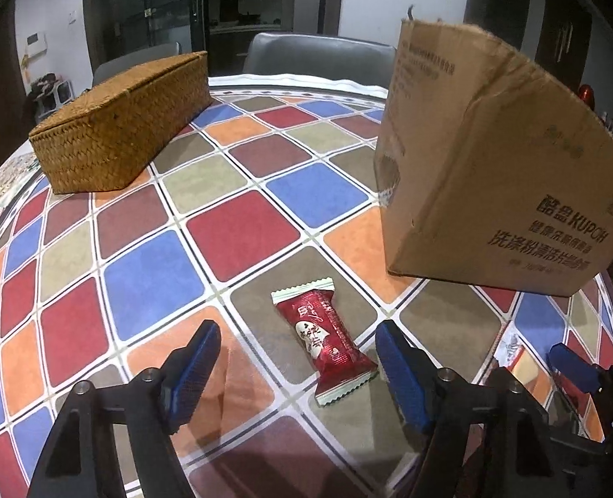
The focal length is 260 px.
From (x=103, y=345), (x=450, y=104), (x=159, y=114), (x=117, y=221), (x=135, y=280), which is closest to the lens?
(x=450, y=104)

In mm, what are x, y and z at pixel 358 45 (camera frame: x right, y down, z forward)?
(124, -477, 457)

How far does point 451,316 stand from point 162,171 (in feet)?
0.934

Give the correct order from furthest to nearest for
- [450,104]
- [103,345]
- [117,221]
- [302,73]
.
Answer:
1. [302,73]
2. [117,221]
3. [103,345]
4. [450,104]

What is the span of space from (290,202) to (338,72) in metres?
0.476

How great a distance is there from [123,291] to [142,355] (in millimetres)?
50

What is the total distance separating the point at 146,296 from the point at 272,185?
5.29 inches

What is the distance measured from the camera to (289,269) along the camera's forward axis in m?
0.163

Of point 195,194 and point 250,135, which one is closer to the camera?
point 195,194

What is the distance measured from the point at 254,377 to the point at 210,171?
0.187 meters

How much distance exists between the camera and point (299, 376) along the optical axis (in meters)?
0.122

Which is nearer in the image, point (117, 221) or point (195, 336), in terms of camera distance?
point (195, 336)

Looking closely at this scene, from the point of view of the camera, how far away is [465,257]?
0.139m

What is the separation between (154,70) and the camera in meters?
0.217

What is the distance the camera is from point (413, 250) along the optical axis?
0.141 m

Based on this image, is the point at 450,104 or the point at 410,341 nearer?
the point at 450,104

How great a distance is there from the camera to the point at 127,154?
19.6cm

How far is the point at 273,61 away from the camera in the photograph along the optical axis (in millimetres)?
483

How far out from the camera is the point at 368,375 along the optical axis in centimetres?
11.8

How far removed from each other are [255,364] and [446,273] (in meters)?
0.132

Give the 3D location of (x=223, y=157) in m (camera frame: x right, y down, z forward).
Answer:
(-0.083, -0.094, 0.243)

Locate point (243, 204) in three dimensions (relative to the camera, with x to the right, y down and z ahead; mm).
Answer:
(-50, -35, 198)

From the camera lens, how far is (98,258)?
15.5 centimetres
